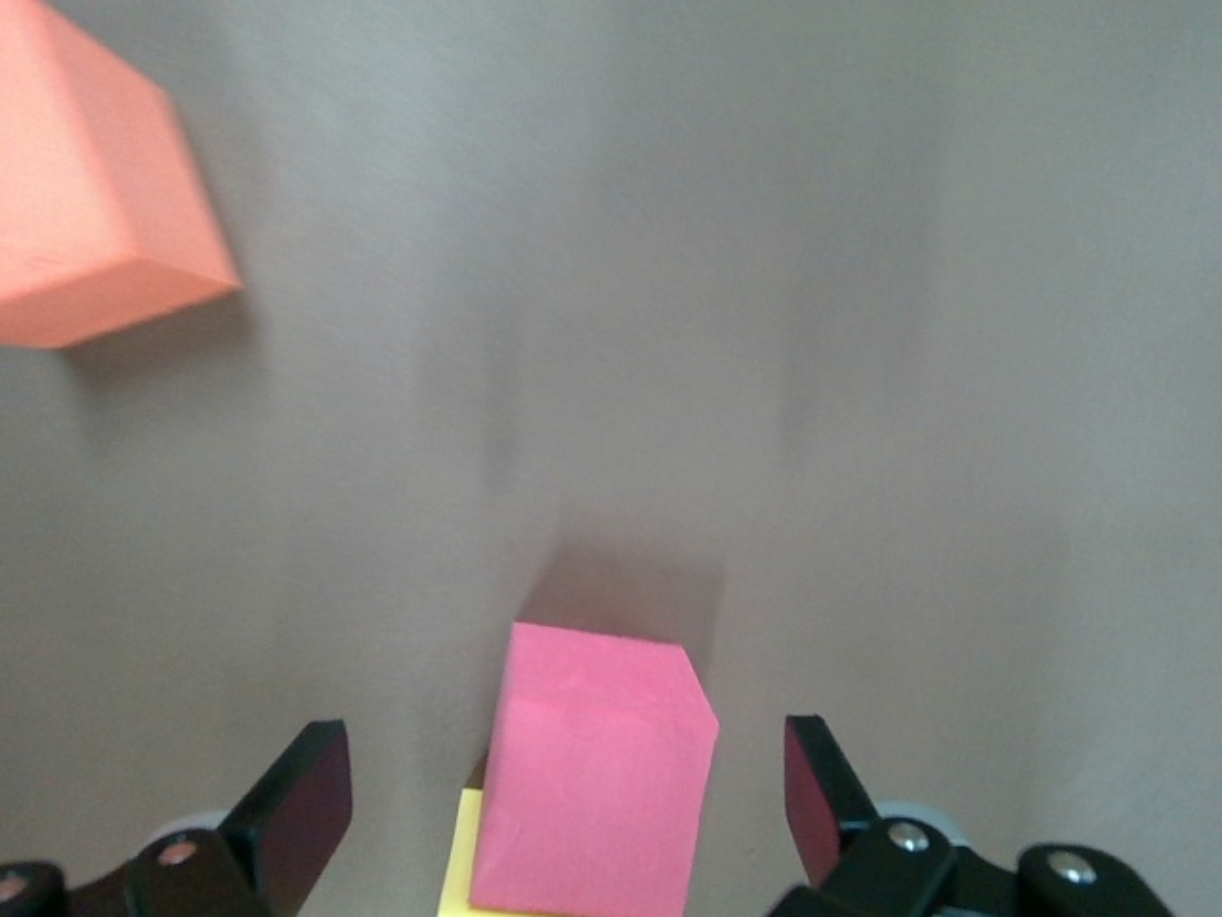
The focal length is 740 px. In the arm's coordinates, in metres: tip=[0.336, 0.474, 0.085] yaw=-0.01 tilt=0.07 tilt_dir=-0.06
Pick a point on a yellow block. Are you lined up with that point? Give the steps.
Yellow block: pixel (455, 889)
Where the gripper would land: (565, 674)
Offset right in the image ~ -0.031 m
Offset up in the image ~ -0.059 m
Image right, in the arm's axes = (cos(yaw), sin(yaw)) = (cos(-0.01), sin(-0.01)) = (1.000, -0.010)
Image up, in the arm's axes = (-sin(yaw), cos(yaw)) = (0.010, 1.000)
Move = offset right * image right + offset up * image up = -0.031 * (1.000, -0.010) + (-0.059) * (0.010, 1.000) = (-0.032, -0.059) m
Target = tip + move = (0.336, 0.474) + (-0.032, -0.059) = (0.304, 0.415) m
Distance to move = sqrt((-0.032)**2 + (-0.059)**2) = 0.067 m
Lined up (within 0.02 m)? 0.067 >= 0.02, so no
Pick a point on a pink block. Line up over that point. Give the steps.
Pink block: pixel (604, 734)
Where the gripper would land: (565, 674)
Offset right in the image ~ 0.009 m
Offset up in the image ~ -0.012 m
Image right, in the arm's axes = (cos(yaw), sin(yaw)) = (cos(-0.01), sin(-0.01)) = (1.000, -0.010)
Image up, in the arm's axes = (-sin(yaw), cos(yaw)) = (0.010, 1.000)
Move = offset right * image right + offset up * image up = 0.009 * (1.000, -0.010) + (-0.012) * (0.010, 1.000) = (0.009, -0.012) m
Target = tip + move = (0.336, 0.474) + (0.009, -0.012) = (0.345, 0.462) m
Distance to move = sqrt(0.009**2 + (-0.012)**2) = 0.015 m
Lined up before the move (within 0.02 m)? 0.015 < 0.02, so yes
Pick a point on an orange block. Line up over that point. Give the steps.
Orange block: pixel (111, 243)
Where the gripper would land: (565, 674)
Offset right in the image ~ -0.106 m
Offset up in the image ~ 0.111 m
Image right, in the arm's axes = (cos(yaw), sin(yaw)) = (cos(-0.01), sin(-0.01)) = (1.000, -0.010)
Image up, in the arm's axes = (-sin(yaw), cos(yaw)) = (0.010, 1.000)
Move = offset right * image right + offset up * image up = -0.106 * (1.000, -0.010) + 0.111 * (0.010, 1.000) = (-0.105, 0.112) m
Target = tip + move = (0.336, 0.474) + (-0.105, 0.112) = (0.231, 0.586) m
Distance to move = sqrt((-0.105)**2 + 0.112**2) = 0.154 m
Lined up before the move (within 0.02 m)? 0.154 >= 0.02, so no
